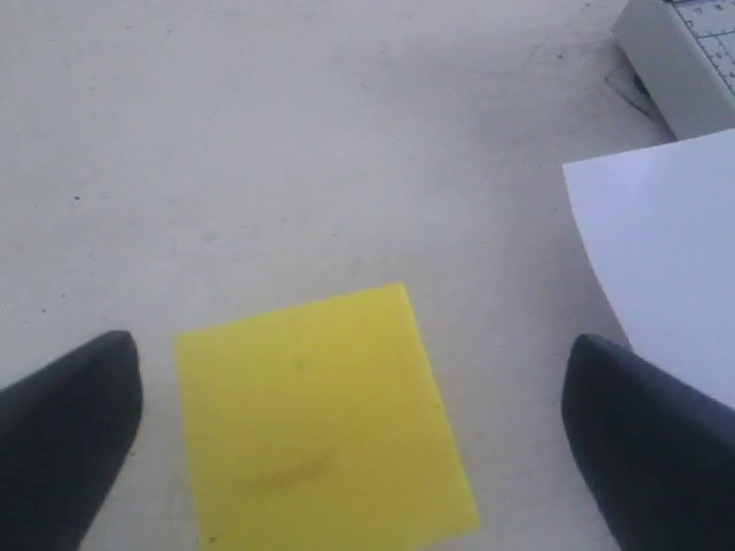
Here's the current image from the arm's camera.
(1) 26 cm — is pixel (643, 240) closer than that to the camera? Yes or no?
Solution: yes
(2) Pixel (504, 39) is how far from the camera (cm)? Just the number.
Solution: 27.2
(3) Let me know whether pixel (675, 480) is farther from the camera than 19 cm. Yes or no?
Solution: no
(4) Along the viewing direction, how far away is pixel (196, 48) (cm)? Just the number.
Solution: 25.8
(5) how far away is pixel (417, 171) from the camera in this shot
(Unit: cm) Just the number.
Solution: 23.6
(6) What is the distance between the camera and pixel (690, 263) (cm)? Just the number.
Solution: 18.5
